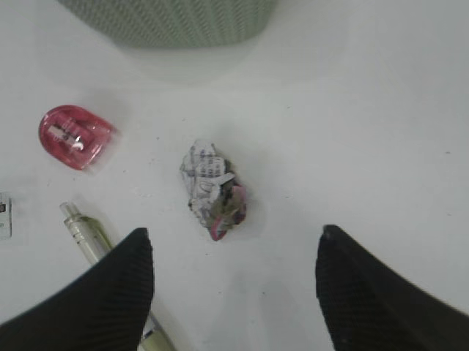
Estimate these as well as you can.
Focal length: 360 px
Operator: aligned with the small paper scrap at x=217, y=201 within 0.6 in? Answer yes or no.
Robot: no
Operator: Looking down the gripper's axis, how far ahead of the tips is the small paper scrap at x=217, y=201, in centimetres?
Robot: 7.2
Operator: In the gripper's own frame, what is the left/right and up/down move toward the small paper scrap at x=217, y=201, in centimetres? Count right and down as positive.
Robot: [-0.7, 2.9]
